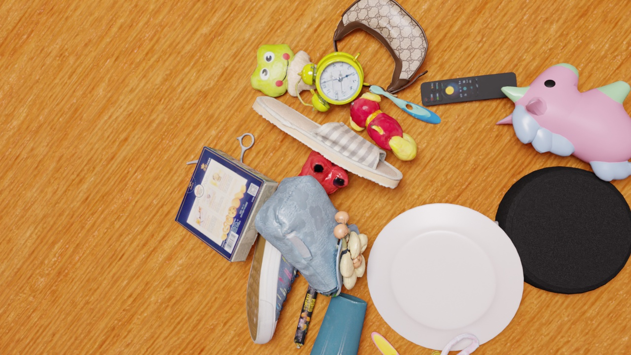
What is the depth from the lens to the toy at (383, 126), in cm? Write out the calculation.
Opposite edges: (358, 97), (408, 160)
Physical span parallel to the image plane ≈ 12.9 cm
Span in pixels = √((408 - 358)² + (160 - 97)²) = 80 px
Focal length ≈ 450 px
Distance from the camera = focal length × physical span / span in pixels = 450 × 12.9 / 80 = 72.6 cm
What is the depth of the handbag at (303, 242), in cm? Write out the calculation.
Opposite edges: (262, 204), (341, 287)
Physical span parallel to the image plane ≈ 17.3 cm
Span in pixels = √((341 - 262)² + (287 - 204)²) = 115 px
Distance from the camera = focal length × physical span / span in pixels = 450 × 17.3 / 115 = 67.7 cm
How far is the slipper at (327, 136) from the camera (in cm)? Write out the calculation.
Opposite edges: (259, 97), (399, 183)
Physical span parallel to the image plane ≈ 26.4 cm
Span in pixels = √((399 - 259)² + (183 - 97)²) = 164 px
Distance from the camera = focal length × physical span / span in pixels = 450 × 26.4 / 164 = 72.4 cm
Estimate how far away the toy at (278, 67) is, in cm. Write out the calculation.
Opposite edges: (251, 85), (314, 85)
Physical span parallel to the image plane ≈ 10.7 cm
Span in pixels = 314 - 251 = 63 px
Distance from the camera = focal length × physical span / span in pixels = 450 × 10.7 / 63 = 76.4 cm
